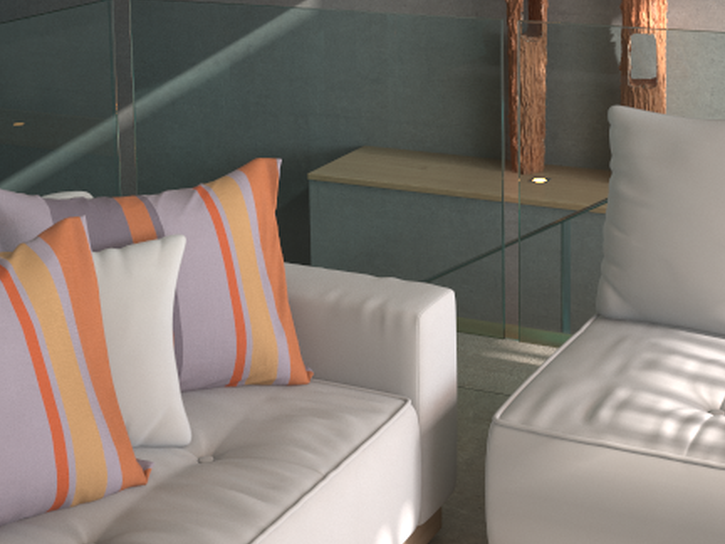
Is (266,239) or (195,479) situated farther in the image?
(266,239)

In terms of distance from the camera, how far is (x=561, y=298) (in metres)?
4.46

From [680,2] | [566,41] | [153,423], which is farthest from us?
[680,2]

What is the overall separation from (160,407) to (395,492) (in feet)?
1.69

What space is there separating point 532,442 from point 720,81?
146cm

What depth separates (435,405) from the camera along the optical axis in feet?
10.7

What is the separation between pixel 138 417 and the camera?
294 cm

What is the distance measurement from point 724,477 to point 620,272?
767 mm

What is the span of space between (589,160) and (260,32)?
114cm

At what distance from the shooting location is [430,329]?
3204 mm

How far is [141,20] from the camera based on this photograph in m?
4.86

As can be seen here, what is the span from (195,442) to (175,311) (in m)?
0.27

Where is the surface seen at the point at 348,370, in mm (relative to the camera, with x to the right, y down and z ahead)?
(-30, 204, 3264)

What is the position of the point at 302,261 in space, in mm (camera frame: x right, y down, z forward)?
(-191, -38, 4844)

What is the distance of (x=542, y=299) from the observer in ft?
14.7

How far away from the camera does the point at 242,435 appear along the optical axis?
3037 millimetres

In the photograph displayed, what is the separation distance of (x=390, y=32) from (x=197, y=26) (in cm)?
70

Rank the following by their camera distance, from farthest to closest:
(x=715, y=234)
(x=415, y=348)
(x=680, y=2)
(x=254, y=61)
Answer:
(x=680, y=2) → (x=254, y=61) → (x=715, y=234) → (x=415, y=348)

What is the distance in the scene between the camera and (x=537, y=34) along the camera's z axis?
4.25m

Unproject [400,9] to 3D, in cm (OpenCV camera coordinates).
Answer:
(17, -118, 667)

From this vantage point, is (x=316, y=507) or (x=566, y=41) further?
(x=566, y=41)

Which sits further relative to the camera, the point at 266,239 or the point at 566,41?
the point at 566,41

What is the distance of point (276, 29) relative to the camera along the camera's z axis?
4.64 meters
